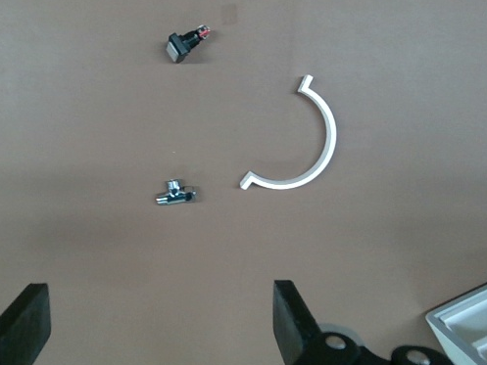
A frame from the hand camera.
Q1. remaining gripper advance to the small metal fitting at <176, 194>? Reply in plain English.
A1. 420 mm ahead.

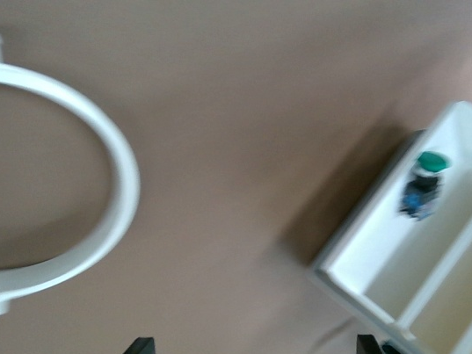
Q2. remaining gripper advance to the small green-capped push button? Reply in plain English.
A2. 329 mm ahead.

